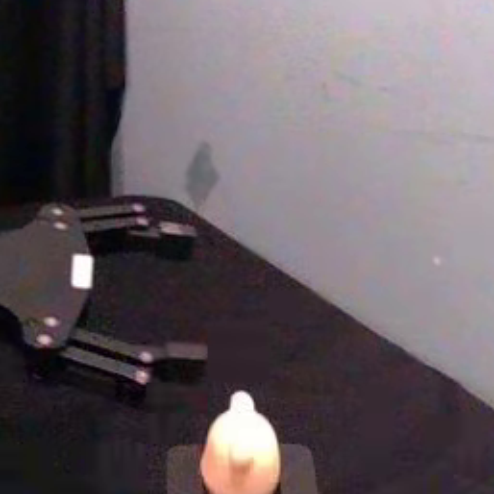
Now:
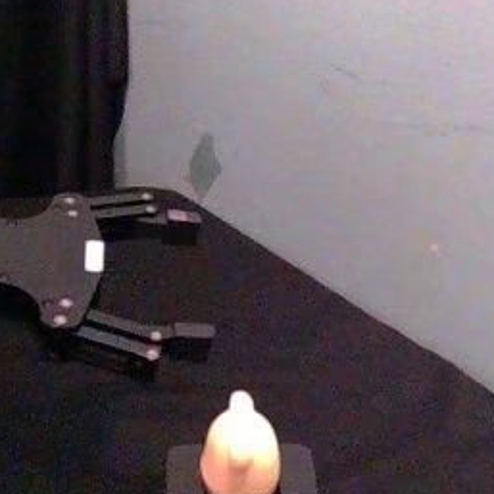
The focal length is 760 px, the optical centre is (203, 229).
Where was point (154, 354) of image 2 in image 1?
[145, 377]
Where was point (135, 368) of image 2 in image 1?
[124, 391]
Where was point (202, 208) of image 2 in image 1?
[200, 218]
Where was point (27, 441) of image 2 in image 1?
[14, 463]
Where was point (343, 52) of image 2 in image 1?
[345, 59]
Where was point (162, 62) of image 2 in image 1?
[159, 68]
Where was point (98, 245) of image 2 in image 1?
[86, 259]
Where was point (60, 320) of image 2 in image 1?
[44, 339]
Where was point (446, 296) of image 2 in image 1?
[451, 312]
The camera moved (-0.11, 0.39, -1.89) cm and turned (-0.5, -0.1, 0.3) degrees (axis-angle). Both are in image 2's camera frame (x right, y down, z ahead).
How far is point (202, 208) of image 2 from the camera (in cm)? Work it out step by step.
In image 1: (200, 218)
Lens distortion: small
Corrected for the turn = (200, 218) rotated by (0.5, 0.1, -0.3) degrees = (201, 211)
Shift in y = 211 - 208 = 3 px, too small to triangulate
Depth by eye ≈ 84.3 cm
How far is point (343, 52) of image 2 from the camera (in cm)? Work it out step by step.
In image 1: (345, 59)
Lens distortion: small
Corrected for the turn = (345, 59) rotated by (0.5, 0.1, -0.3) degrees = (346, 51)
Shift in x = 346 - 343 = 3 px, too small to triangulate
Depth by eye ≈ 60.9 cm
